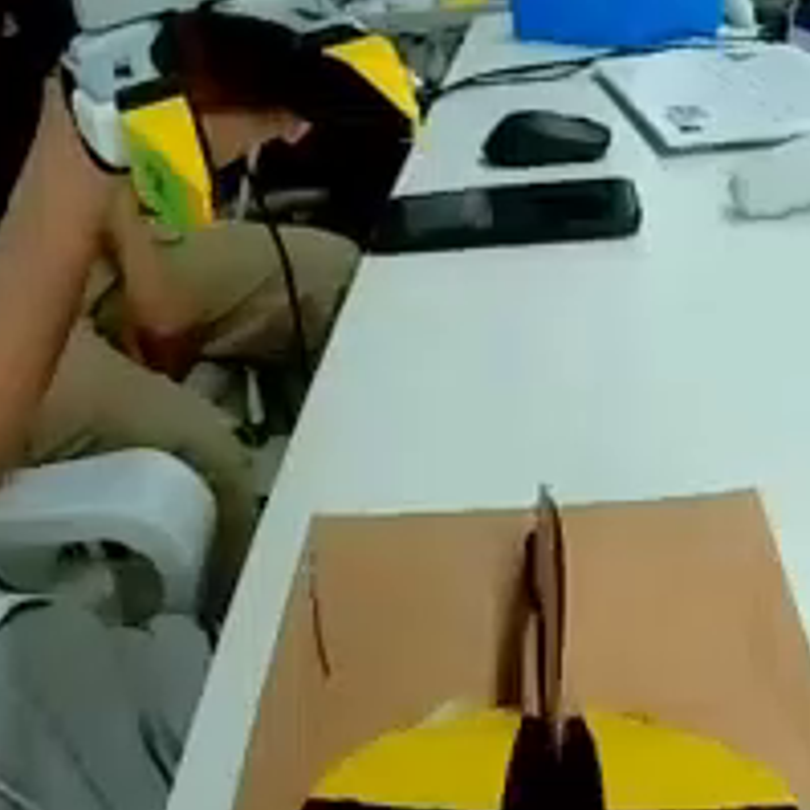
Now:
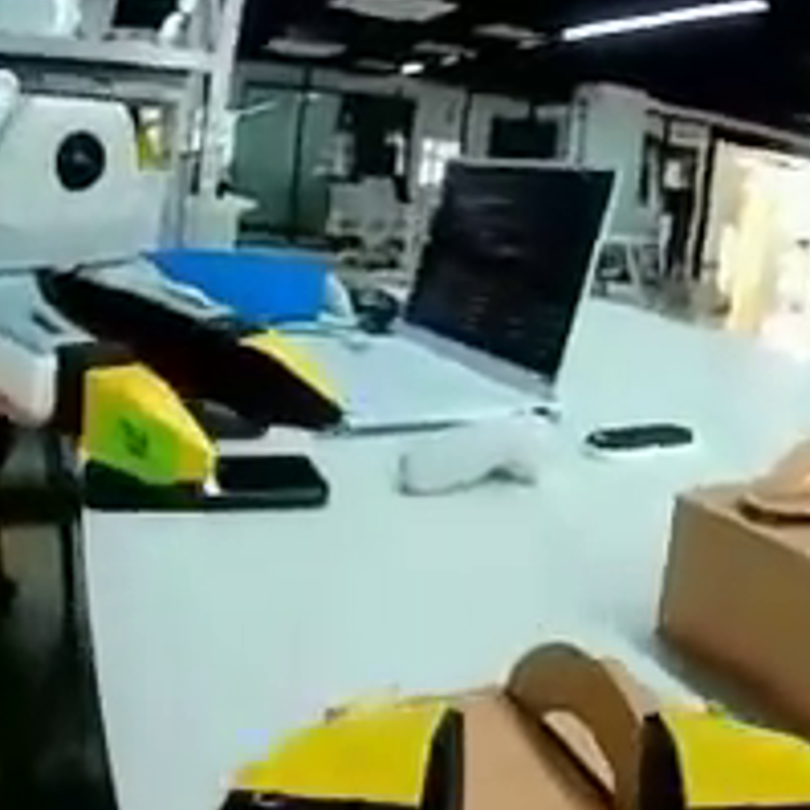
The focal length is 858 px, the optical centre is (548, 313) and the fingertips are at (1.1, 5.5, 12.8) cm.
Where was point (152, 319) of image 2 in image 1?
[266, 46]
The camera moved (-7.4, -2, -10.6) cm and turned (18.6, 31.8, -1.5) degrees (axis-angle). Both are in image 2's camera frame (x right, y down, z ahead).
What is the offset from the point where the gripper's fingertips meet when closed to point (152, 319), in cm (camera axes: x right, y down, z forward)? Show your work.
Same point in image 1: (266, 46)
Lens distortion: noticeable, but triangulation still works here
Corrected for the turn = (266, 46) rotated by (-18.6, -31.8, 1.5) degrees = (-419, 270)
Disparity in x = -419 - 152 = -571 px
Pixels from centre = -419 - 548 = -967 px
Depth = (focal length * move right - pixels from centre * move ahead) / disparity = (858 * (-7.4) - (-967) * (-10.6)) / (-571) = (-6349.2 - 10250.2) / (-571) = -16599.4 / (-571) = 29.1 cm
Right of the camera ~ -14.5 cm
Down from the camera ~ 0.2 cm
From the fingertips = (right, down, depth) - fingertips = (-14.5, 0.2, 29.1) - (1.1, 5.5, 12.8) = (-15.6, -5.3, 16.3) cm
Is that point where the fingertips would close? no
